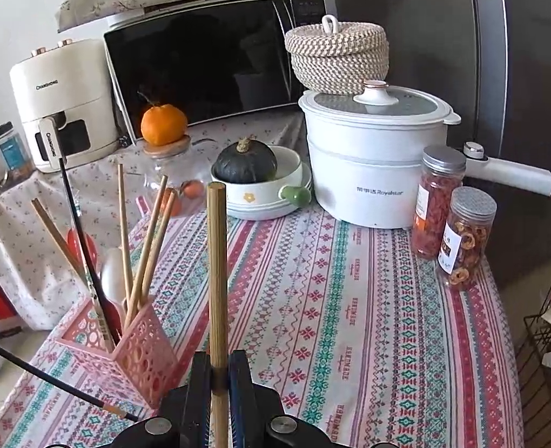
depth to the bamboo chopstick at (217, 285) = 11.0 cm
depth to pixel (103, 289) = 27.6 cm
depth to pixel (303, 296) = 39.5 cm
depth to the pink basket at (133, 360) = 25.1 cm
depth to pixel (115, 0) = 43.9 cm
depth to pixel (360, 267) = 42.9 cm
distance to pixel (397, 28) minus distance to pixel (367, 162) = 22.2 cm
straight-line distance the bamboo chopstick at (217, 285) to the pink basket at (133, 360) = 19.9 cm
